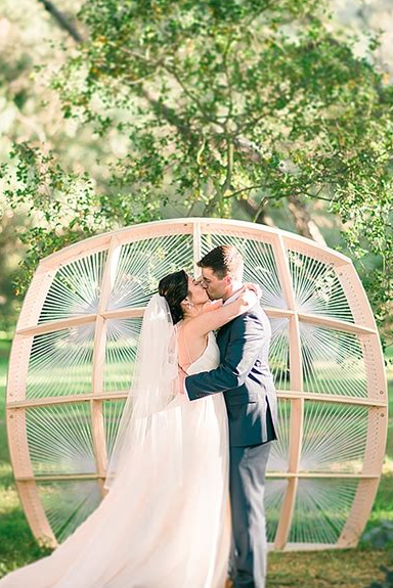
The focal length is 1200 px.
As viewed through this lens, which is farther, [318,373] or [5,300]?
[5,300]

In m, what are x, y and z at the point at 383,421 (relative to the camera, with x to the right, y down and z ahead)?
(1.12, 0.76, 7.14)

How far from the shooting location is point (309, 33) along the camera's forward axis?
11170 millimetres

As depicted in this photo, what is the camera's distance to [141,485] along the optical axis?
626 cm

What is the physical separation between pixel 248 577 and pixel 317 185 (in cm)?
378

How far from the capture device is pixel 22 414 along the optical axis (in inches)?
280

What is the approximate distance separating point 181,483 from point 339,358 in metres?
1.61

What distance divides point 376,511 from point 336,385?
169 cm

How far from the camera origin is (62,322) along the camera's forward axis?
7116mm

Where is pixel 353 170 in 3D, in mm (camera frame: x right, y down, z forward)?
(1166, -919, 8880)

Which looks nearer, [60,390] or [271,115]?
[60,390]

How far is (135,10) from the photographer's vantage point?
1100 centimetres

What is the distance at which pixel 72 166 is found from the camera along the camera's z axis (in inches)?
815

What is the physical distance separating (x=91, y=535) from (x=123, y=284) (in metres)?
1.61

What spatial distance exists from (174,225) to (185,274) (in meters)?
0.62

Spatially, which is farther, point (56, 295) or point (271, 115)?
point (271, 115)

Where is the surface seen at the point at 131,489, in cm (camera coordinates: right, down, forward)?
(-34, 103, 627)

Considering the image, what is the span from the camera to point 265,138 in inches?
422

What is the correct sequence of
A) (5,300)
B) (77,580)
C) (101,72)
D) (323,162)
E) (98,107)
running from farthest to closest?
(5,300), (98,107), (101,72), (323,162), (77,580)

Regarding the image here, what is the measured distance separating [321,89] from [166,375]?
576cm

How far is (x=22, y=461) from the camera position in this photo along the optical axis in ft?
23.4

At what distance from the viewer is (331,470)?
7.31 m

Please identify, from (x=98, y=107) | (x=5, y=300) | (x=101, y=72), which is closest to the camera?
(x=101, y=72)
